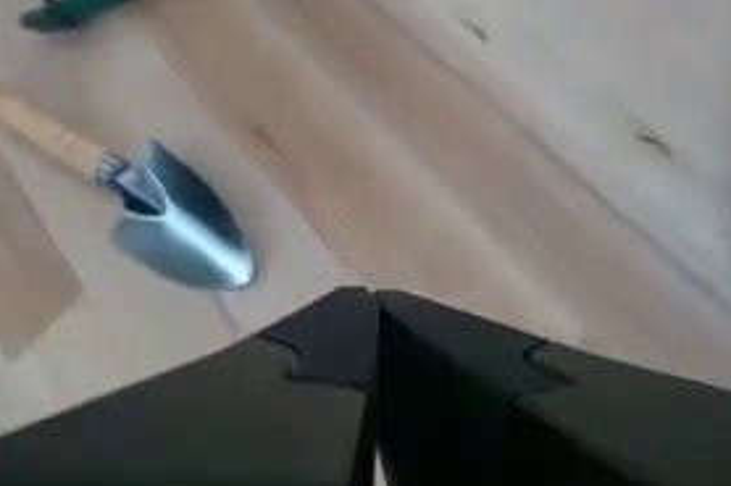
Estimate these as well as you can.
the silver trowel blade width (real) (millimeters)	38
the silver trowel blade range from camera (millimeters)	332
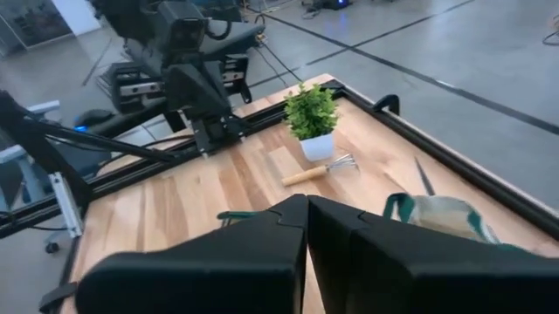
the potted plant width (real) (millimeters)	96
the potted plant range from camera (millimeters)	537
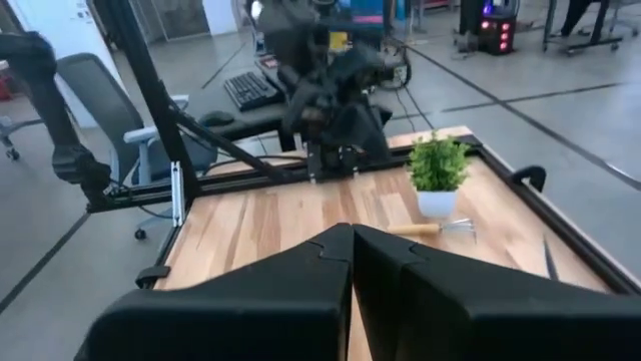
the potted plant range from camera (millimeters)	573
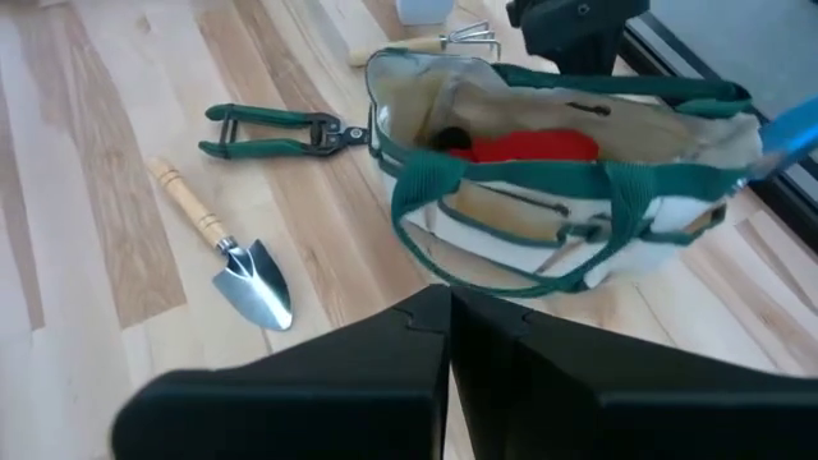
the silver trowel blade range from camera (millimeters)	307
